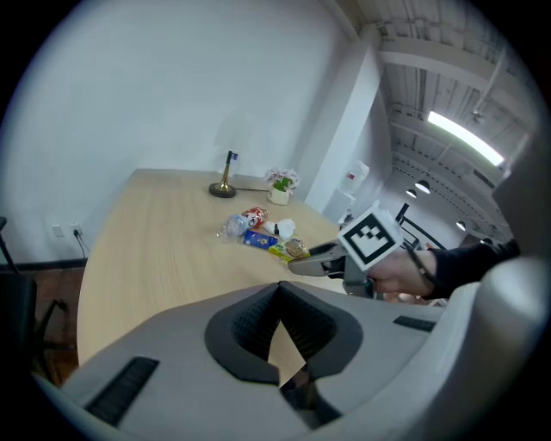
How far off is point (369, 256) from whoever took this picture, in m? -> approx. 0.143 meters
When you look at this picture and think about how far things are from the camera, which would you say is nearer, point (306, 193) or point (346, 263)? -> point (346, 263)
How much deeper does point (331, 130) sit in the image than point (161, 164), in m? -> approx. 0.410 meters
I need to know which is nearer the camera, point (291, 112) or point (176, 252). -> point (176, 252)
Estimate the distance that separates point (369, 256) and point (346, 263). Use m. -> approx. 0.034 meters
